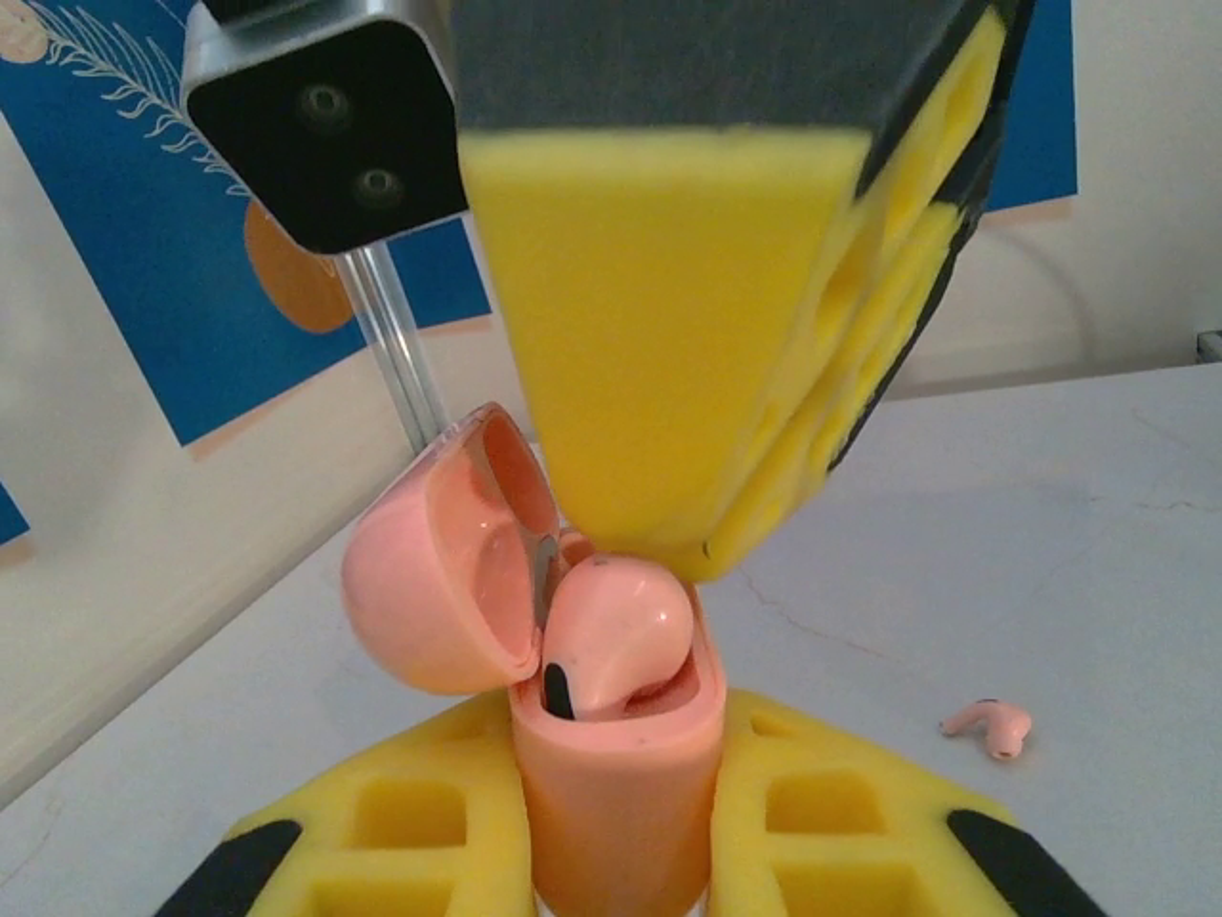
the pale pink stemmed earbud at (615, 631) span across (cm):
1.5
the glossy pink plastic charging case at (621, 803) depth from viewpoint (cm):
6.6
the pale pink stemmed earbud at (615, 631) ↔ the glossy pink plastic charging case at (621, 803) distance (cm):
1.5
